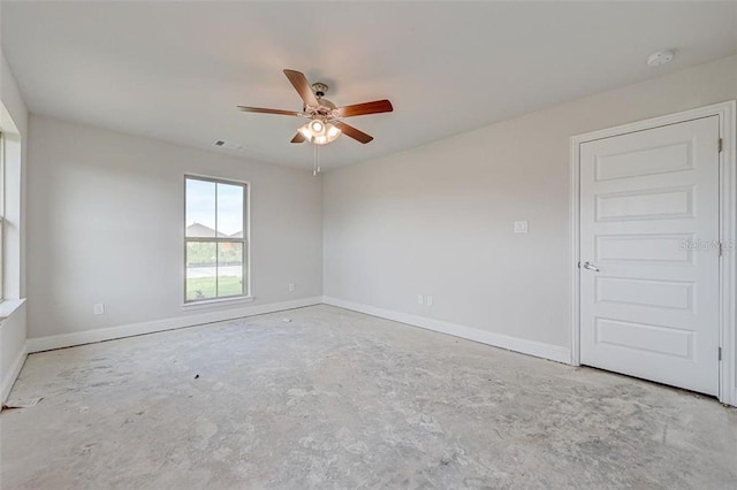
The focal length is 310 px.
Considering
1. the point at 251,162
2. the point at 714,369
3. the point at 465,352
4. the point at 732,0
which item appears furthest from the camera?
the point at 251,162

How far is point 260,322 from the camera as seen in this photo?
4.51 metres

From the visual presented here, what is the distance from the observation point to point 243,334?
3.94 m

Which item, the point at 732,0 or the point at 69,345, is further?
the point at 69,345

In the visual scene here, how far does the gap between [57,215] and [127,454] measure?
3101 mm

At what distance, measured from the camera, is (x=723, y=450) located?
174 cm

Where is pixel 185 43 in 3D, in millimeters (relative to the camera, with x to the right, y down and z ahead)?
(-1256, -1391, 2146)

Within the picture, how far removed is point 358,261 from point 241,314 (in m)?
2.03

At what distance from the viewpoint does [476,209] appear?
376 cm

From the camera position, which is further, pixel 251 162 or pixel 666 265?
pixel 251 162

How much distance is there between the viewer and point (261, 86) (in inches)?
106

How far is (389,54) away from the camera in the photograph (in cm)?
226

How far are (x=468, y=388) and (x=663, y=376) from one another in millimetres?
1608

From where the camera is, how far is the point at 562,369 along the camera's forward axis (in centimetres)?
287

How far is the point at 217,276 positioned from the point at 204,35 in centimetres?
347

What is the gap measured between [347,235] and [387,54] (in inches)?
139

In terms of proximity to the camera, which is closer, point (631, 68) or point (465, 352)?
point (631, 68)

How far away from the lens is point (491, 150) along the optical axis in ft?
11.8

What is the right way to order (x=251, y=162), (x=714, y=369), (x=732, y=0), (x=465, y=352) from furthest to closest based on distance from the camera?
(x=251, y=162) → (x=465, y=352) → (x=714, y=369) → (x=732, y=0)

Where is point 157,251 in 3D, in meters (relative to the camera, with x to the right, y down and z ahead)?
(-2.77, 0.08, 4.09)

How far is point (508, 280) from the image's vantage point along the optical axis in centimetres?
347

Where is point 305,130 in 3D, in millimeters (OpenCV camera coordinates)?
(-548, -1001, 2725)

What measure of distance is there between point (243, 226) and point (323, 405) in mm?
3552
